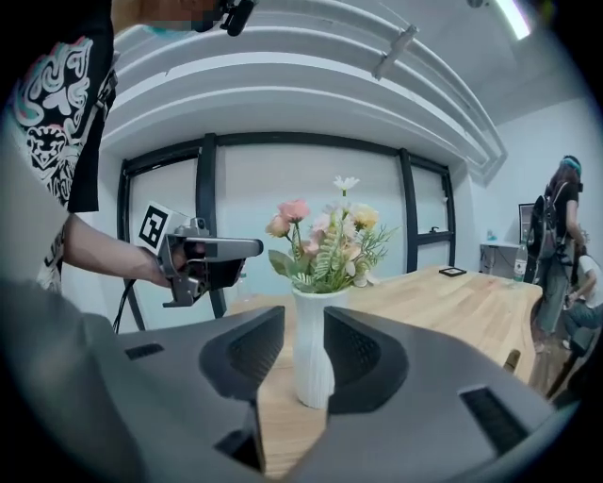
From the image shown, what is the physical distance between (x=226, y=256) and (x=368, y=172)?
133.5 centimetres

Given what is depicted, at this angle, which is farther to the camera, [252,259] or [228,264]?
[252,259]

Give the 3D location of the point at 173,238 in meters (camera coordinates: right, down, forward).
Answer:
(-0.183, 0.000, 0.160)

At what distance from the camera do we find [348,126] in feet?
2.895

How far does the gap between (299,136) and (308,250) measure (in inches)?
44.13

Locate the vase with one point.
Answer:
(313,369)

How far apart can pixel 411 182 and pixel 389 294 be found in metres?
1.143

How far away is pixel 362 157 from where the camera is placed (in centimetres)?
112.5

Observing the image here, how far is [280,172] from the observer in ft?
3.311

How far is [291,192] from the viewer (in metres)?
1.030

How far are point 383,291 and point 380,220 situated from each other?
75.9cm

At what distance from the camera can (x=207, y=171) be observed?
2.675 ft

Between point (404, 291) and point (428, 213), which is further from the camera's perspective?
point (428, 213)

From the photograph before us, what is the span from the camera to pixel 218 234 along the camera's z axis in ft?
3.108

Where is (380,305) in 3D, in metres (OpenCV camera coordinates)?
(0.308, 0.268, 0.496)

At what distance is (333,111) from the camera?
729mm

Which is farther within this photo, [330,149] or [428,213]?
[428,213]

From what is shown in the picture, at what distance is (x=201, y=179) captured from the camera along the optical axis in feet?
2.644
